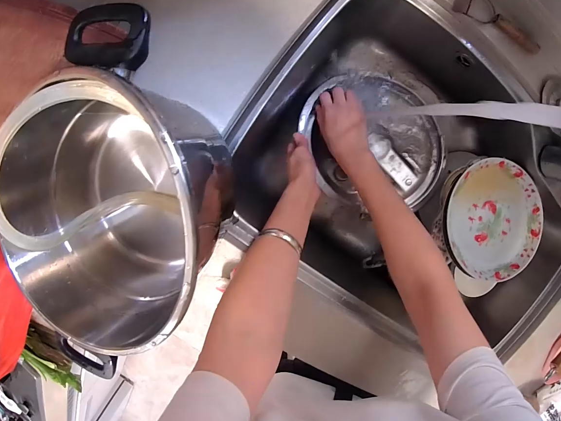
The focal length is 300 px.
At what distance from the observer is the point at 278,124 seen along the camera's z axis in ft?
1.599

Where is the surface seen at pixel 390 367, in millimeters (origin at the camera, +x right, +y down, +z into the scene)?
(169, 244, 398)

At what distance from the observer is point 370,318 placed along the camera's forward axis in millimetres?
390

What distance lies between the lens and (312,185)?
40.8 centimetres

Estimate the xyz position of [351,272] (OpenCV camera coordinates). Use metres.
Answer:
(0.116, 0.101, 0.472)

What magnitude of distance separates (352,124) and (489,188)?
0.245 m

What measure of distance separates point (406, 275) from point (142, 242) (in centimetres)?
32.7

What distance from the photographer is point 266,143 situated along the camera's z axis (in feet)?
1.625

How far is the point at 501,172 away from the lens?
384 millimetres

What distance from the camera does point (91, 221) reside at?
0.332 m

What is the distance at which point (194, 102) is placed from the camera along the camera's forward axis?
0.325 meters

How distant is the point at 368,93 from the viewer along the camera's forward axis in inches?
19.15

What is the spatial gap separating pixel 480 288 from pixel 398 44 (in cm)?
48.8

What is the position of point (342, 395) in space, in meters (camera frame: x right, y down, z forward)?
(0.097, 0.300, 0.413)

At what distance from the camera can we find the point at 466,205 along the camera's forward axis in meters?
0.401
